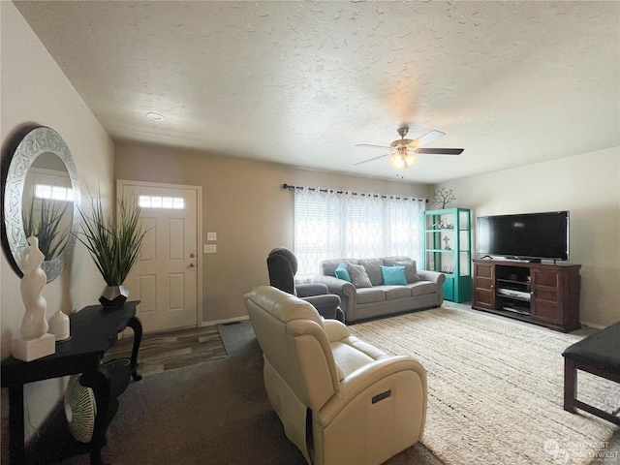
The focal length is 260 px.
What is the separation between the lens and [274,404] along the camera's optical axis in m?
1.77

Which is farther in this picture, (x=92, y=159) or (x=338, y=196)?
(x=338, y=196)

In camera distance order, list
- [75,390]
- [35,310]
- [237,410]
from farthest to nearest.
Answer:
[237,410] > [75,390] > [35,310]

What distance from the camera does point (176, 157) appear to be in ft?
11.9

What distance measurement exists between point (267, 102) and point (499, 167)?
4316 mm

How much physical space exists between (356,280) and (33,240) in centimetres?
372

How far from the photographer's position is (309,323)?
1232 mm

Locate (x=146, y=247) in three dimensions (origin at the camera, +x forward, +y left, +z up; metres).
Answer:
(3.44, 2.20, -0.20)

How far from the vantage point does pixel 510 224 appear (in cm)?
421

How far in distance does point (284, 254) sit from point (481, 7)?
2540mm

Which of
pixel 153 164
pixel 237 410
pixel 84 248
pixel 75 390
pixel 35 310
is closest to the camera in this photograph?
pixel 35 310

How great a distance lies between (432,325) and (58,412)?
4.07 meters

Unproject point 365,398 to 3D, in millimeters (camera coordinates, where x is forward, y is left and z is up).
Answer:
(1310, -286, -852)

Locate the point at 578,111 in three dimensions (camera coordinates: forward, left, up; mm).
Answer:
(2490, -2622, 1176)

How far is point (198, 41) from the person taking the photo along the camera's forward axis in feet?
5.25

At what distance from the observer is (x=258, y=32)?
1.53m

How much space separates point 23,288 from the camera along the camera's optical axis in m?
1.31

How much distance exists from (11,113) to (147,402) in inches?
83.2

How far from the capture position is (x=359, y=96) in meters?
2.23

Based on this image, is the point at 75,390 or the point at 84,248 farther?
the point at 84,248

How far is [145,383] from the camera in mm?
2297

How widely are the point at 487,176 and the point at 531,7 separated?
13.9ft

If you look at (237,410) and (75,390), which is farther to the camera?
(237,410)
